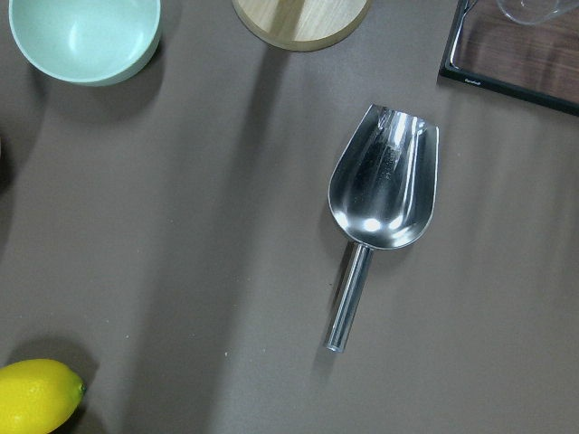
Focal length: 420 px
From where the picture was taken, pixel [129, 317] is about 40.6 centimeters away.
As the crow flies, pixel [386, 403] to pixel [129, 317] is 26.2 centimeters.
Relative to the camera, pixel [386, 403] sits at a depth of 40.2 centimeters.
The distance from the camera to pixel [180, 174] is 41.5 centimeters.
Seen from the camera, pixel [261, 302] lies at a depth of 40.8 centimeters.
Seen from the camera, pixel [421, 25] lies at a depth of 42.7 centimeters.
Pixel [168, 142] lies at roughly 41.7 centimeters from the camera.
The distance from the camera to pixel [218, 28] is 42.5 centimeters.
